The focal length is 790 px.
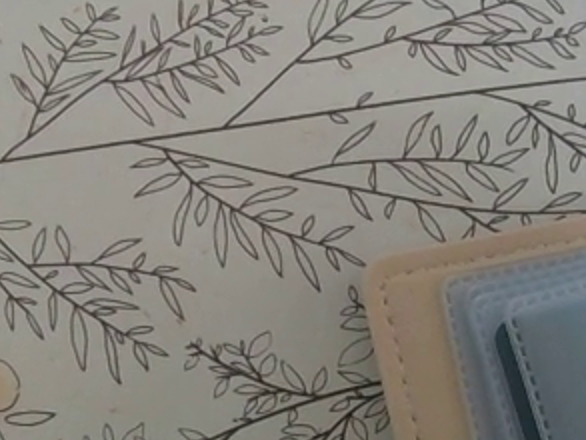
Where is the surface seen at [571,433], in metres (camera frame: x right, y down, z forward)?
(0.040, 0.031, 0.123)

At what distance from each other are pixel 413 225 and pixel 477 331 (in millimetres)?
19

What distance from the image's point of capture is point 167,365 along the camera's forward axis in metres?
0.132

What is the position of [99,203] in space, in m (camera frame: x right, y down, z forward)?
(-0.034, -0.003, 0.134)

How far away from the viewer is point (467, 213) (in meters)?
0.132

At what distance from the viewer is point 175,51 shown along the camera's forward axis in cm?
13.5

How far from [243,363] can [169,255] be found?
0.022m

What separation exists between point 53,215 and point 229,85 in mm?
38

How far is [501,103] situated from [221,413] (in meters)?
0.068

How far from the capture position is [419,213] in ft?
0.434

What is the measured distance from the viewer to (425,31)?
0.134m

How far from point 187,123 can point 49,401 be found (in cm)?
5.3

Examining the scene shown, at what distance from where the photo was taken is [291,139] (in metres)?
0.134

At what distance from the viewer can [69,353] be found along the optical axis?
0.133 meters

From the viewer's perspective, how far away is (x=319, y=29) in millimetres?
134

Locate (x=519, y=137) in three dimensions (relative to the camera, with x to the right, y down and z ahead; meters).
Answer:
(0.036, -0.014, 0.132)

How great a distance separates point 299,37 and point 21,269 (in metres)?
0.063

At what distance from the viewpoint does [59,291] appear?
5.26 inches
